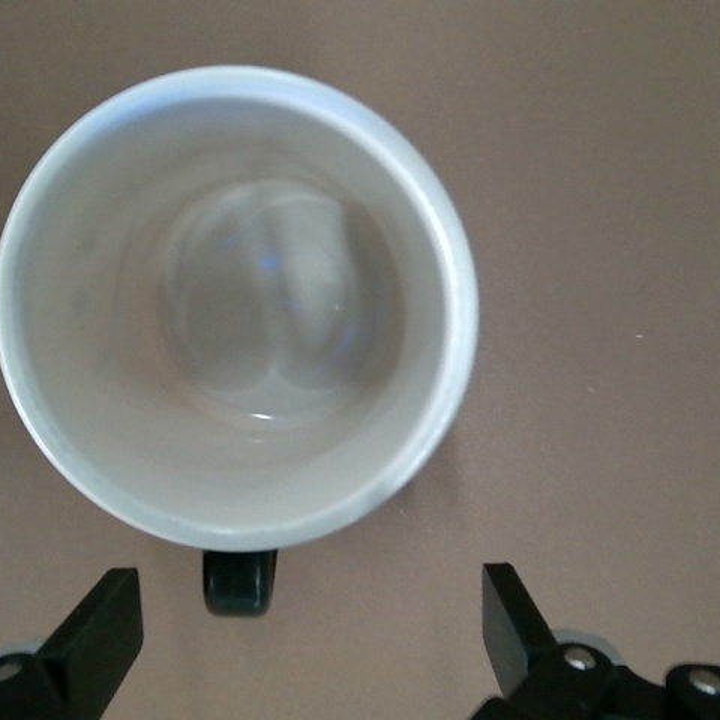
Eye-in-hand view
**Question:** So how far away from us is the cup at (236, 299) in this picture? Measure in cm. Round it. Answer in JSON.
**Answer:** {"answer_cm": 20}

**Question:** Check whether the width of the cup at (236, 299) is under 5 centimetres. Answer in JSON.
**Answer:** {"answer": false}

